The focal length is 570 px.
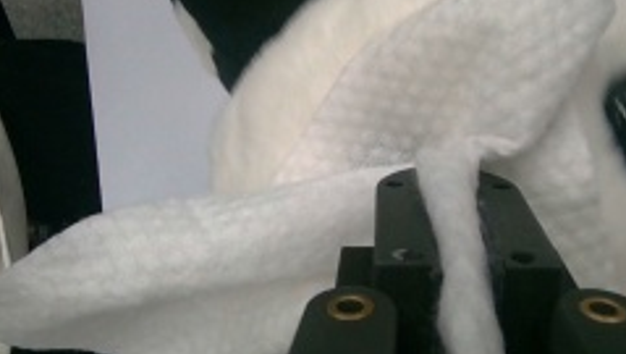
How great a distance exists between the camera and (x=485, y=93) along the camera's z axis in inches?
4.13

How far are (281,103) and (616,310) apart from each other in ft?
0.272

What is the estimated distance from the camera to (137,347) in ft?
0.394

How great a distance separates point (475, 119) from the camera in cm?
10.7

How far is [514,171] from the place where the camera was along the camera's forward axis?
106 millimetres

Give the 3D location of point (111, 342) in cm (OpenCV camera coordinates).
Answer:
(-3.9, 3.2, 11.8)

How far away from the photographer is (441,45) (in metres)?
0.105

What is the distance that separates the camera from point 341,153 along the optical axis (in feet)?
0.387

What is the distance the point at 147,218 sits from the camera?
107mm

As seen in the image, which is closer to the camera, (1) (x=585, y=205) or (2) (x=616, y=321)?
(2) (x=616, y=321)

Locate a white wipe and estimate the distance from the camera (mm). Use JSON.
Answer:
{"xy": [446, 82], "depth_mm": 107}

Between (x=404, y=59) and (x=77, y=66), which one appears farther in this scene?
(x=77, y=66)

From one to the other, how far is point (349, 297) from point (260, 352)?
53mm

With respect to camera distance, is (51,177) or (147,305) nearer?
(147,305)

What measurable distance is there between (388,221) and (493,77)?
3.9 cm

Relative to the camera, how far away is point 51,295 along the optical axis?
4.09 inches

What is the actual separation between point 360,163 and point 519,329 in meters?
0.055

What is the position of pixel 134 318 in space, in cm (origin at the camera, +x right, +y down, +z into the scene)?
(-3.3, 2.6, 11.1)
